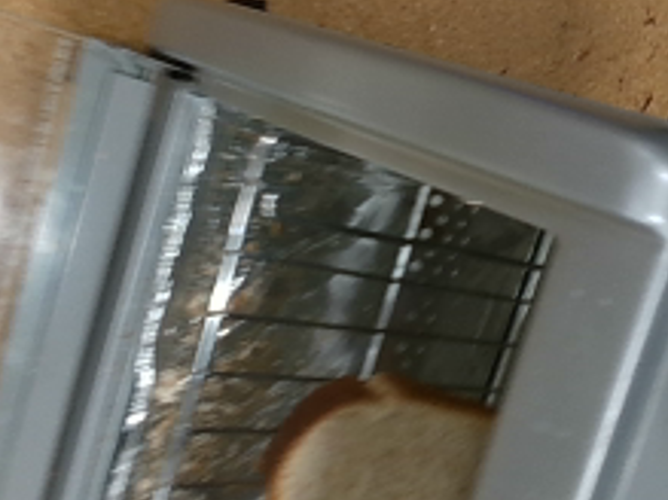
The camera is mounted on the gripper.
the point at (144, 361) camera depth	31 centimeters
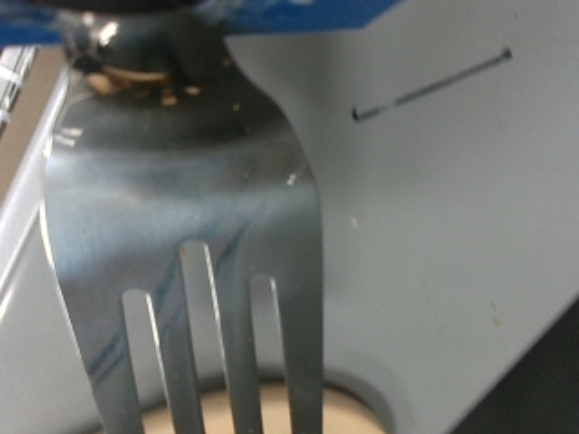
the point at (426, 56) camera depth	14 centimeters
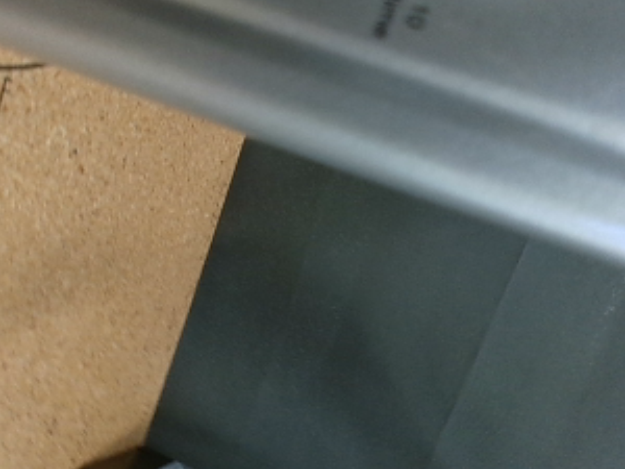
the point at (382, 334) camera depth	42 centimeters
